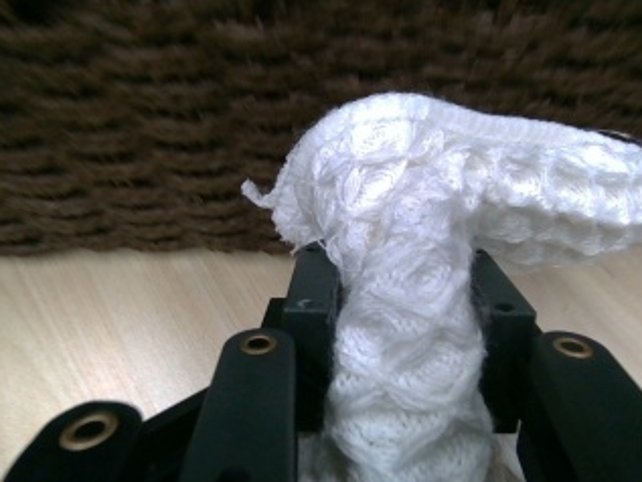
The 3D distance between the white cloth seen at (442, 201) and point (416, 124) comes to 16 mm.
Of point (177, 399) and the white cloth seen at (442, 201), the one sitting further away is point (177, 399).
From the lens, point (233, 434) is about 49 mm away.
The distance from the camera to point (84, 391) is 162 mm.
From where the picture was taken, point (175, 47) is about 98 mm away.
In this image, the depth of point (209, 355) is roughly 168 mm.
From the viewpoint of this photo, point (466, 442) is 69 mm away.
